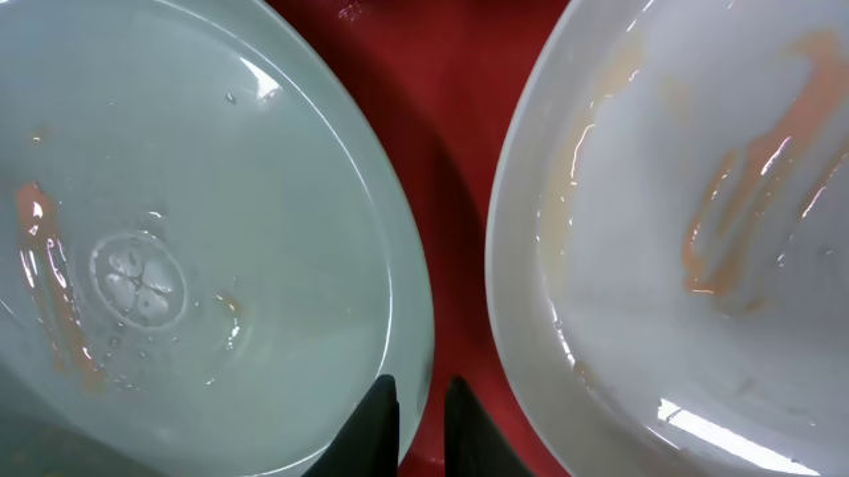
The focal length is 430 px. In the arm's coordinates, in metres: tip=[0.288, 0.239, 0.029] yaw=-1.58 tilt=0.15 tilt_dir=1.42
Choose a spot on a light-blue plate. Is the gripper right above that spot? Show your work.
Light-blue plate: at (199, 199)
Where the gripper would land: (435, 325)
Error right in the image ≈ -0.062 m
Error up in the image ≈ 0.034 m
Image right, in the arm's axes = (cos(yaw), sin(yaw)) = (cos(-1.58), sin(-1.58)) = (-0.009, -1.000)
Image up, in the arm's axes = (-sin(yaw), cos(yaw)) = (1.000, -0.009)
Move = error right × image right + error up × image up = -0.062 × (-0.009, -1.000) + 0.034 × (1.000, -0.009) = (0.035, 0.062) m
Goal = tip + move = (0.288, 0.239) + (0.035, 0.062) = (0.323, 0.301) m
Length of the move = √(0.035² + 0.062²) = 0.071 m
Lined up (within 0.02 m)? 0.071 ≥ 0.02, so no
